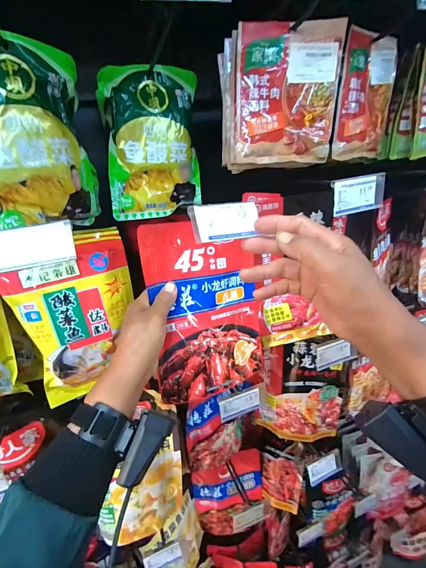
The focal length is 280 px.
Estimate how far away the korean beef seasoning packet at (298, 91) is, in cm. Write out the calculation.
Edges: (278, 22), (278, 166)
True size ≈ 18.6 cm
Size in pixels = 166 - 22 = 144 px
Distance = focal length * true size / size in pixels = 280 * 18.6 / 144 = 36.2 cm
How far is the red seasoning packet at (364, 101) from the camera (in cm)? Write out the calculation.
Edges: (374, 33), (354, 160)
True size ≈ 18.8 cm
Size in pixels = sqrt((374 - 354)^2 + (160 - 33)^2) = 129 px
Distance = focal length * true size / size in pixels = 280 * 18.8 / 129 = 40.8 cm
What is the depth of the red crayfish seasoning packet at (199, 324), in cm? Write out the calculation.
Edges: (176, 221), (202, 398)
True size ≈ 26.9 cm
Size in pixels = sqrt((202 - 176)^2 + (398 - 221)^2) = 179 px
Distance = focal length * true size / size in pixels = 280 * 26.9 / 179 = 42.1 cm
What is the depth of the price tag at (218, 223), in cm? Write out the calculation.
Edges: (190, 222), (258, 217)
True size ≈ 7.5 cm
Size in pixels = sqrt((258 - 190)^2 + (222 - 217)^2) = 68 px
Distance = focal length * true size / size in pixels = 280 * 7.5 / 68 = 30.9 cm
